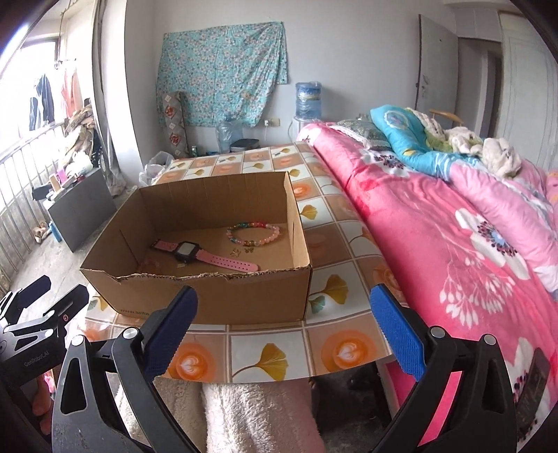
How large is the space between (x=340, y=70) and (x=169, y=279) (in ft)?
7.712

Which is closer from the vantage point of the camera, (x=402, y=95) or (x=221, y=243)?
(x=221, y=243)

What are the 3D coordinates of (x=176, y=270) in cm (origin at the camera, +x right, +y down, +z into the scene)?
(-18.8, 7.1, 33.4)

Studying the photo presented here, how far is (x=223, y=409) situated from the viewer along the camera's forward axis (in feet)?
0.596

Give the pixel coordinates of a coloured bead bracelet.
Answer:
(253, 232)

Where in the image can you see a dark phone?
(531, 386)

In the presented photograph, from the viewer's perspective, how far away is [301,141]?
80.6 centimetres

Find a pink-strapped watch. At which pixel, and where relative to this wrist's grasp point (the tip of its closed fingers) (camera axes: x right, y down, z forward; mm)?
[202, 256], offset (-144, 10, 219)

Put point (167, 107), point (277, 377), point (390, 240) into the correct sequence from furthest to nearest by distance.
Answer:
point (167, 107), point (390, 240), point (277, 377)

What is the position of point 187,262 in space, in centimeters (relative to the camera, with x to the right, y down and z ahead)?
(-17.1, 5.9, 34.7)

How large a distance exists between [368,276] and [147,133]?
2.127m

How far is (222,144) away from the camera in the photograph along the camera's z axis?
1934mm

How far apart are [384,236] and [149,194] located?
0.465 metres

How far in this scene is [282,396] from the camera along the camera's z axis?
20.7 cm

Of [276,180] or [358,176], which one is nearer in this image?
[276,180]

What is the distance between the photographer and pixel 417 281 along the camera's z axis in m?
0.286

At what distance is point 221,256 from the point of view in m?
0.355

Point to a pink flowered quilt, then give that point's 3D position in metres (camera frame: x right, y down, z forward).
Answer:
[453,226], at (0.369, -0.007, 0.366)

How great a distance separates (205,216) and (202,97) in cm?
198.0

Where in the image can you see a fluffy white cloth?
[251, 415]

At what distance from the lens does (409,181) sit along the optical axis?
1.729 feet

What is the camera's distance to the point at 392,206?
41.2 cm
